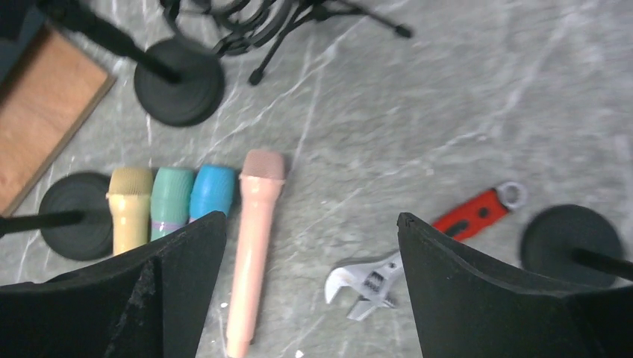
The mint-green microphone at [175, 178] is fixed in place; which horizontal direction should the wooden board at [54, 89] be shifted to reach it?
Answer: right
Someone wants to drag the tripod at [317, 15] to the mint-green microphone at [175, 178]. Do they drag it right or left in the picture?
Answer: left
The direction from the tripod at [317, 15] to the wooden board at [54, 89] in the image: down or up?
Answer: down
